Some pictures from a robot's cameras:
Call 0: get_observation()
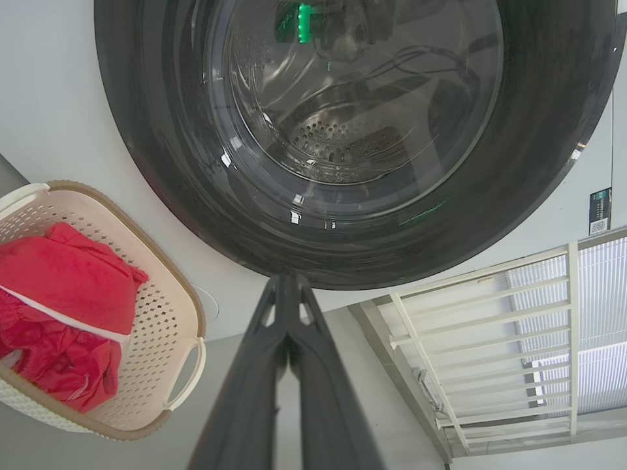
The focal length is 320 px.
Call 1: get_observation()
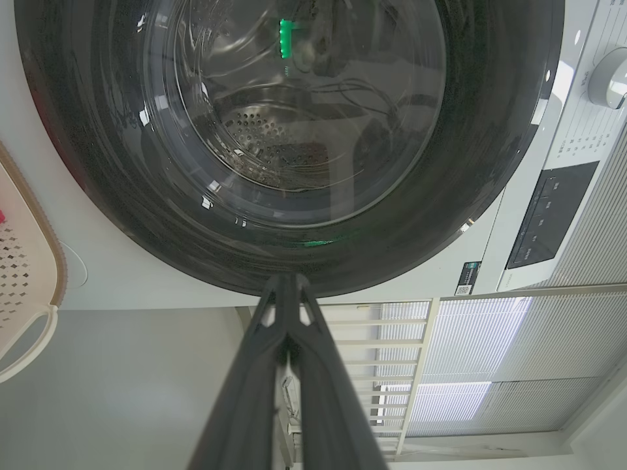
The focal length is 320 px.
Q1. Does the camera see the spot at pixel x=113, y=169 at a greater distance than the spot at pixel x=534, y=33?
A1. yes

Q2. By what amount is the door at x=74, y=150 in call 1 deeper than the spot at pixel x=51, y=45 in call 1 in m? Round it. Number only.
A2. 0.05

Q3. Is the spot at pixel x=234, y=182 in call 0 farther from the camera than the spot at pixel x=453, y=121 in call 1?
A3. yes

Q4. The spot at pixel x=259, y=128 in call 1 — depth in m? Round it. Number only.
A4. 0.38

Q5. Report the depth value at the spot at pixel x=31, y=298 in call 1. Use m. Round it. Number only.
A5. 0.38

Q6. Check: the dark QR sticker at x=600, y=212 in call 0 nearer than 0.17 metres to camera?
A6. no

